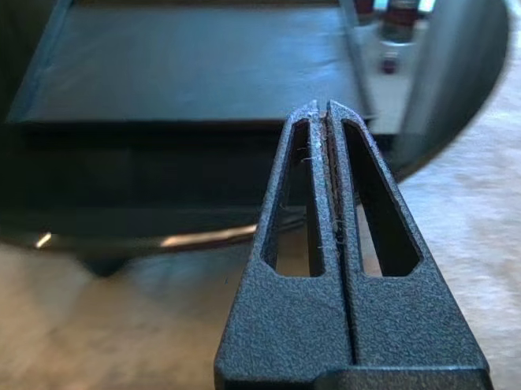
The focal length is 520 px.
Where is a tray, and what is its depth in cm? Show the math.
Location: (178, 55)
Opposite edges: (33, 57), (358, 59)
Size in the image = √((358 - 33)² + (59 - 57)²) = 325 px
True size ≈ 36.8 cm
Distance = focal length · true size / size in the image = 520 · 36.8 / 325 = 58.9 cm
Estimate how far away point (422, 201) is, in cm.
100.6
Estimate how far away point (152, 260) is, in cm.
90.5
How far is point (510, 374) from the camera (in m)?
0.792
